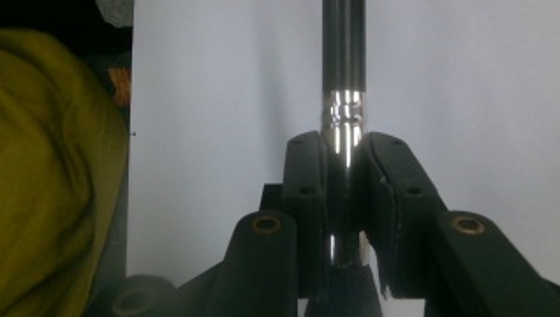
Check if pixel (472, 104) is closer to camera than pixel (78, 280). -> yes
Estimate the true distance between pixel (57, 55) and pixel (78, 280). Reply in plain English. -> The direct distance between pixel (57, 55) and pixel (78, 280) works out to 6.9 in.
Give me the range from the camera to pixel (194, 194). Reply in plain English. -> The z-distance from the camera to pixel (194, 194) is 7.7 in.
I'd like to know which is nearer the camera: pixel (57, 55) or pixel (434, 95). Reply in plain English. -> Of the two, pixel (57, 55) and pixel (434, 95), the one nearest the camera is pixel (434, 95).
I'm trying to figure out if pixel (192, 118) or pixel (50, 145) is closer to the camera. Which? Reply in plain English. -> Comparing how far pixel (192, 118) and pixel (50, 145) are from the camera, the nearer is pixel (192, 118).
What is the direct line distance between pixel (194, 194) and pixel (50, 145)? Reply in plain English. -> The distance of pixel (194, 194) from pixel (50, 145) is about 5.3 in.
